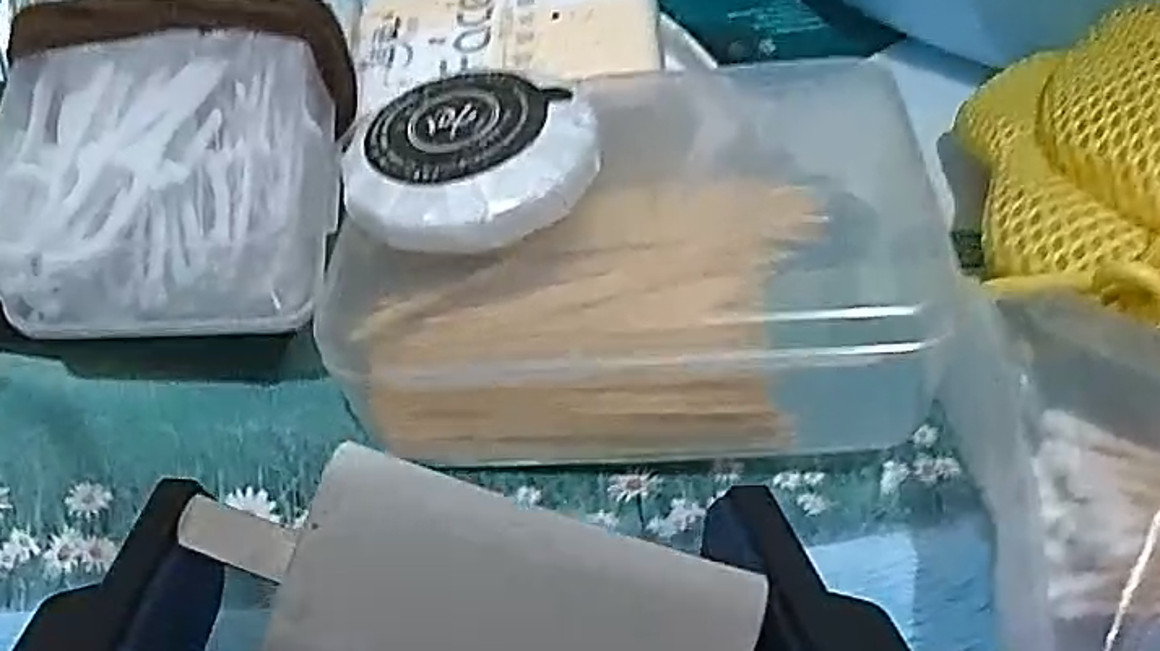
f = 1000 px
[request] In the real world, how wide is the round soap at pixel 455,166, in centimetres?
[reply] 3.8 cm
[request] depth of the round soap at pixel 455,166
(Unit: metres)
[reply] 0.143 m
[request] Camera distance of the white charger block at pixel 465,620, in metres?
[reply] 0.087 m
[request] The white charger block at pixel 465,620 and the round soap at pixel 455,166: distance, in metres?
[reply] 0.072 m
